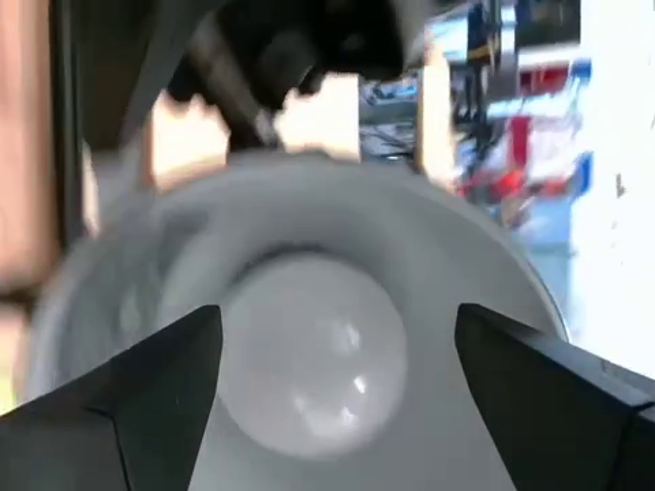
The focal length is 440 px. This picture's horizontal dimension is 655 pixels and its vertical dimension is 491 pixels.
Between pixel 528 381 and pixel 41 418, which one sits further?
pixel 528 381

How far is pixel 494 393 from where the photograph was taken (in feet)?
0.298

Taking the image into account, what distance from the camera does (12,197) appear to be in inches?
13.90

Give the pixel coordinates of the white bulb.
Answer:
[314, 358]

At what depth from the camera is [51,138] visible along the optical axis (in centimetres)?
38.2

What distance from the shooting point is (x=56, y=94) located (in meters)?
0.384

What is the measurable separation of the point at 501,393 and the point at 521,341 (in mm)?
13

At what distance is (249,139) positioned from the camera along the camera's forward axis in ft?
0.649

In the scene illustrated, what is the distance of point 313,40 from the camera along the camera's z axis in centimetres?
18.8

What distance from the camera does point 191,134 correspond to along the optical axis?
578 millimetres

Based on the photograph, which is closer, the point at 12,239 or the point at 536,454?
the point at 536,454

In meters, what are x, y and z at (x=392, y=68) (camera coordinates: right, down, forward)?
(0.027, -0.074, 0.187)

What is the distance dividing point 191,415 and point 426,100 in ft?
7.257

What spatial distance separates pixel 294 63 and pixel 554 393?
0.165 meters

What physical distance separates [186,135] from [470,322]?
539mm

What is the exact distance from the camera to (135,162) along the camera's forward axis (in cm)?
49.2

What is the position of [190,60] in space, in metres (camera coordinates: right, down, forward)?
(-0.057, -0.076, 0.179)

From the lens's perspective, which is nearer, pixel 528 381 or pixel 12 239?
pixel 528 381
